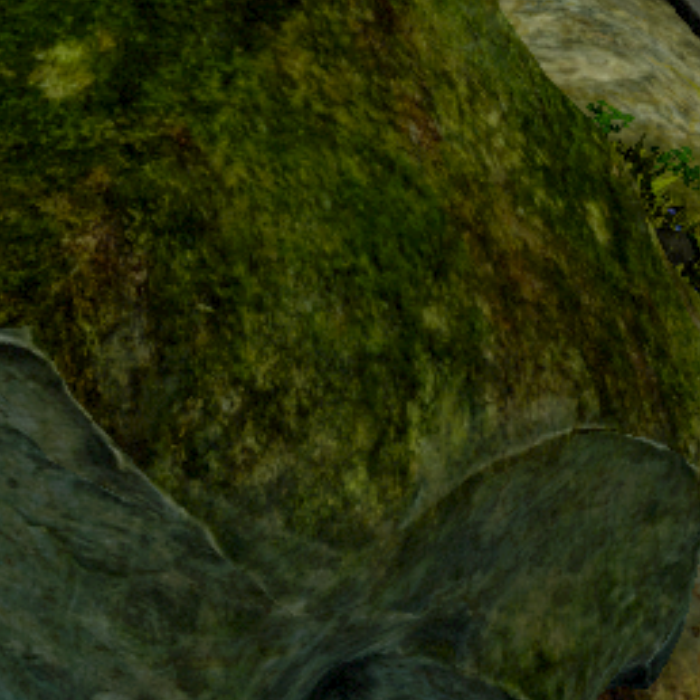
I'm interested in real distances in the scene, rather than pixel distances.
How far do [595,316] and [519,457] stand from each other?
3.39 ft

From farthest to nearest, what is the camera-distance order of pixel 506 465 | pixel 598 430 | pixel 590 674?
pixel 590 674
pixel 598 430
pixel 506 465

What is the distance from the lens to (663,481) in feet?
14.9

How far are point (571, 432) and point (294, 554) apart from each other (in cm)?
148

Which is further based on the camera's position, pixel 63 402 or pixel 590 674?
pixel 590 674

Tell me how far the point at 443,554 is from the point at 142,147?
6.26 feet

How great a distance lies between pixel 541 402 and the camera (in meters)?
3.72

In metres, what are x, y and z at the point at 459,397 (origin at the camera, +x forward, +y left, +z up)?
(3.40, -0.45, -0.18)

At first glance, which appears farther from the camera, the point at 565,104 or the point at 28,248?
the point at 565,104

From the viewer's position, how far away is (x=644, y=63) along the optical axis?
10589 millimetres

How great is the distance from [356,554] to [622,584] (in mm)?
2101

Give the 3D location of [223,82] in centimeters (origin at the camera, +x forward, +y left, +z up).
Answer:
(309, 43, 95)

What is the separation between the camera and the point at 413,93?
3.66 m

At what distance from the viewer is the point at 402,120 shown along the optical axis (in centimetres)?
354

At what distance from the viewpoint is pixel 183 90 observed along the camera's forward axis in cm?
305

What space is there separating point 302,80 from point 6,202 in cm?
114

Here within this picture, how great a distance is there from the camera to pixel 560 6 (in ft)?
39.0

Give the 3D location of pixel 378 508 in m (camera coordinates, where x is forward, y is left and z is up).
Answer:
(3.16, -0.12, -0.56)

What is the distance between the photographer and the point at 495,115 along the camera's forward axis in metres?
4.16

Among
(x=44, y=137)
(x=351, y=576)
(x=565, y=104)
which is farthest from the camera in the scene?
(x=565, y=104)

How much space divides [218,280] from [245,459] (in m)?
0.59

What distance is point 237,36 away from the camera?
10.6ft

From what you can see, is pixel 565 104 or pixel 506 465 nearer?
pixel 506 465
